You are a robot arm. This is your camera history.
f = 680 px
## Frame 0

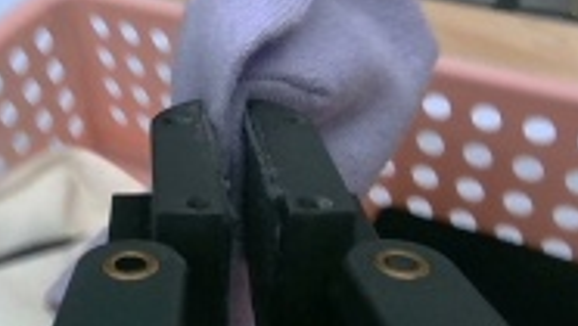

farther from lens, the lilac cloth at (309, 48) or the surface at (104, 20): the surface at (104, 20)
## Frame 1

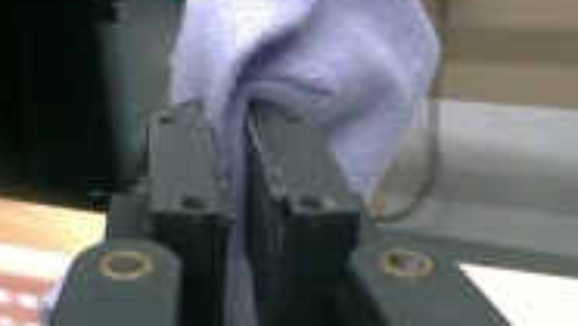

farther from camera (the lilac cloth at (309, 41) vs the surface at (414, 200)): the surface at (414, 200)
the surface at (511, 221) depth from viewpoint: 1.780 metres
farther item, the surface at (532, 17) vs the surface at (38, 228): the surface at (532, 17)
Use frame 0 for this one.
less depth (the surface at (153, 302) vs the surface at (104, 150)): the surface at (153, 302)
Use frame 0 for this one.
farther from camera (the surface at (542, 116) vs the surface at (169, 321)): the surface at (542, 116)
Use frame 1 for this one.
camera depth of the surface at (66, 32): 1.416 metres
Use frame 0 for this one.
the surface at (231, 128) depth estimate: 0.107 metres
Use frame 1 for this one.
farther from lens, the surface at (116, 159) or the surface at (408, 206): the surface at (408, 206)
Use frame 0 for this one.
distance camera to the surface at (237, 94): 0.109 metres
